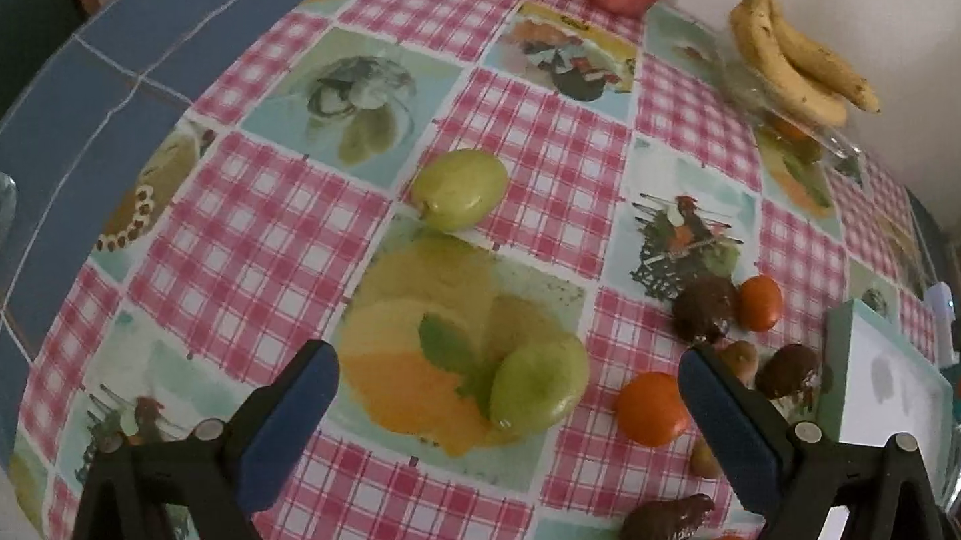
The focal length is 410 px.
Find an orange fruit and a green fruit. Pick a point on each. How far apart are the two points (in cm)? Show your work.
Orange fruit: at (651, 413), depth ≈ 16.7 cm
Green fruit: at (458, 188), depth ≈ 19.5 cm
Offset in the image plane ≈ 13.8 cm
Depth offset = 19.5 − 16.7 = 2.8 cm
Distance = √(offset in the image plane² + depth offset²) = √(13.8² + 2.8²) = 14.1 cm
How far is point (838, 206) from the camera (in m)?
0.317
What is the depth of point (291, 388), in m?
0.076
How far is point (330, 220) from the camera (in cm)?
20.4
